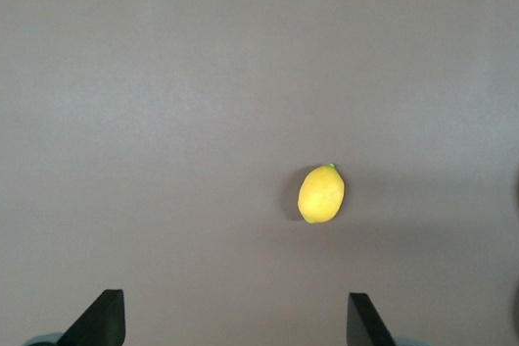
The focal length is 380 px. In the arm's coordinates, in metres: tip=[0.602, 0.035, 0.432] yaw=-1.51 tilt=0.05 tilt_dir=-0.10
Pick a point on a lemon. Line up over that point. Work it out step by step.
Lemon: at (321, 193)
Going straight down, the gripper lands at: (252, 197)
Error right in the image ≈ 0.101 m
Error up in the image ≈ 0.011 m
Image right, in the arm's axes = (cos(yaw), sin(yaw)) = (cos(-1.51), sin(-1.51)) = (0.061, -0.998)
Image up, in the arm's axes = (-sin(yaw), cos(yaw)) = (0.998, 0.061)
Move = error right * image right + error up * image up = 0.101 * (0.061, -0.998) + 0.011 * (0.998, 0.061) = (0.017, -0.100) m
Target = tip + move = (0.602, 0.035) + (0.017, -0.100) = (0.619, -0.065) m
Length of the move = sqrt(0.017^2 + (-0.100)^2) = 0.101 m
Lined up already (within 0.02 m)? 0.101 >= 0.02, so no
